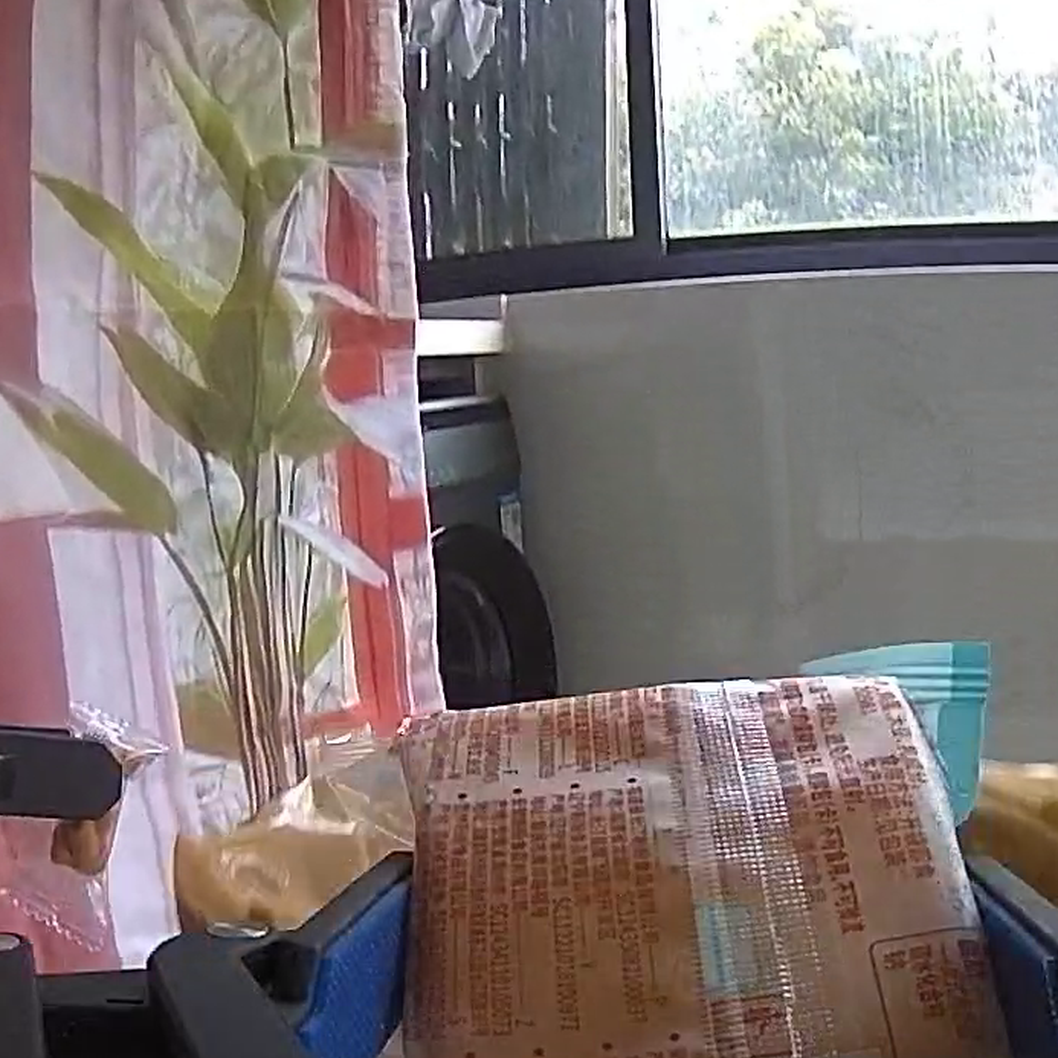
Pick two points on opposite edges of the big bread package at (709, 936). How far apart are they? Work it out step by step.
True size ≈ 6.0 cm
Endpoints: (411, 935), (980, 938)
Size in pixels = √((980 − 411)² + (938 − 935)²) = 569 px
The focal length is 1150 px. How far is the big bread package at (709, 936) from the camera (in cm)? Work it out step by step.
Depth = focal length × true size / size in pixels = 1150 × 6.0 / 569 = 12.1 cm
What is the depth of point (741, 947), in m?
0.11
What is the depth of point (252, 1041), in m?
0.07
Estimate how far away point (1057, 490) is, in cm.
142.6
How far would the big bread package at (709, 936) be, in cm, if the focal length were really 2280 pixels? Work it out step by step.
Depth = focal length × true size / size in pixels = 2280 × 6.0 / 569 = 24.0 cm
